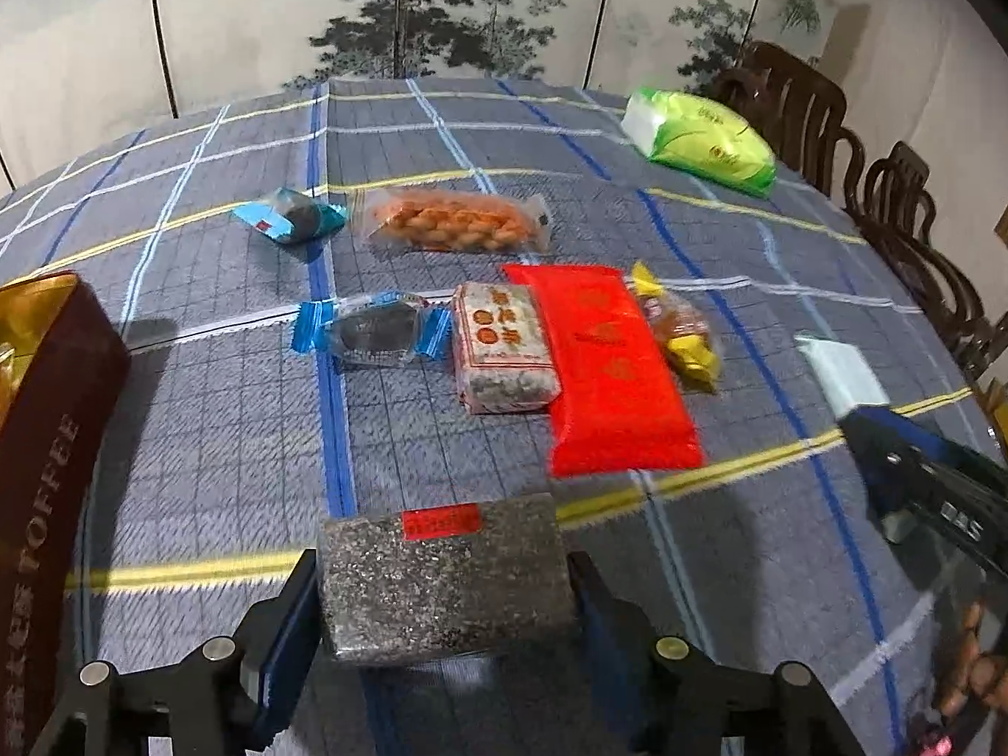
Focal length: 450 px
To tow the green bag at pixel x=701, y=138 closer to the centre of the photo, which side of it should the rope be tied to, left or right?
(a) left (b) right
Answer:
a
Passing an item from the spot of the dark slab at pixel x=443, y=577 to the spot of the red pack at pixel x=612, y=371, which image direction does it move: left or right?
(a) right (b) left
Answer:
a
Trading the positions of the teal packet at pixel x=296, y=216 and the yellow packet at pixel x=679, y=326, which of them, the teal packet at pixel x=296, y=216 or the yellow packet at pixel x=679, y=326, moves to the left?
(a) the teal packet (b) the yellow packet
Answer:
b
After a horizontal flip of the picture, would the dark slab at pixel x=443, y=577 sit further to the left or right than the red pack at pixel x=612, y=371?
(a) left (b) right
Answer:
b
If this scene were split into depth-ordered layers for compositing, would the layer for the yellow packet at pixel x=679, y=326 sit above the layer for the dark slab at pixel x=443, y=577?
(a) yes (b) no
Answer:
b
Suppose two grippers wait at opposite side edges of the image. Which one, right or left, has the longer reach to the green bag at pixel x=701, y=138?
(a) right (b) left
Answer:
b
